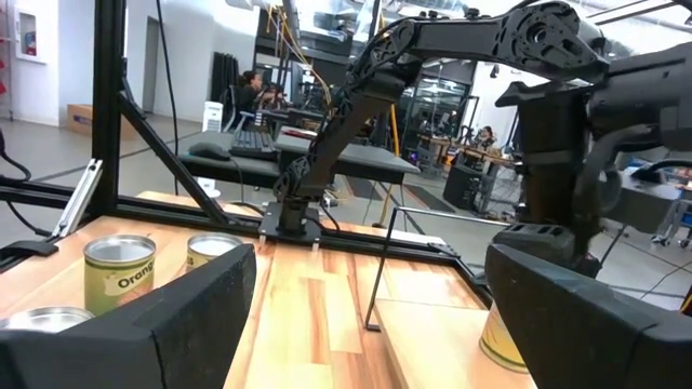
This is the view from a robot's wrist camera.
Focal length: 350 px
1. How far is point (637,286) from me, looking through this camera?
3170 mm
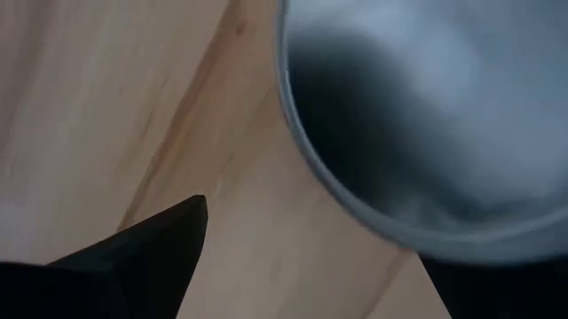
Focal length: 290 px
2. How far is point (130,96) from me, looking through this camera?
138 mm
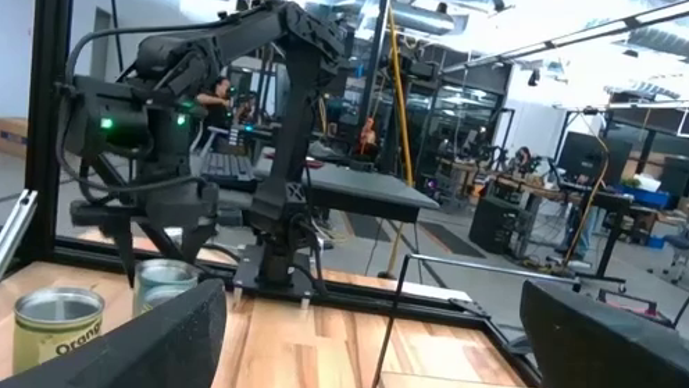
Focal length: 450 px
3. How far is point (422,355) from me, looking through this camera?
623 mm
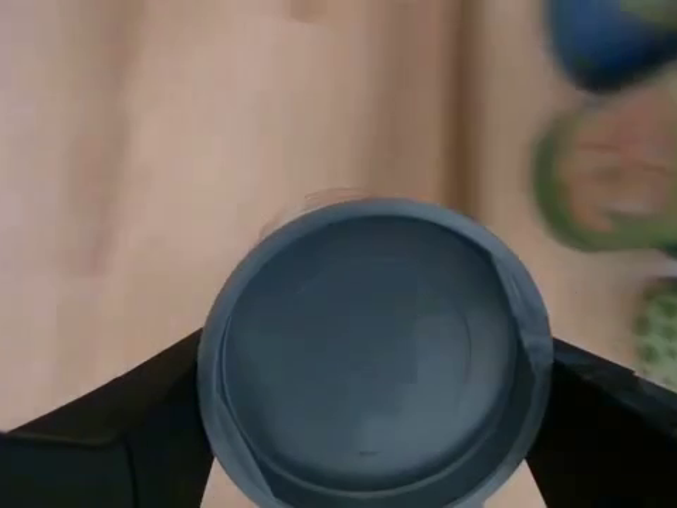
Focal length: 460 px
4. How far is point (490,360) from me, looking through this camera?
90 mm
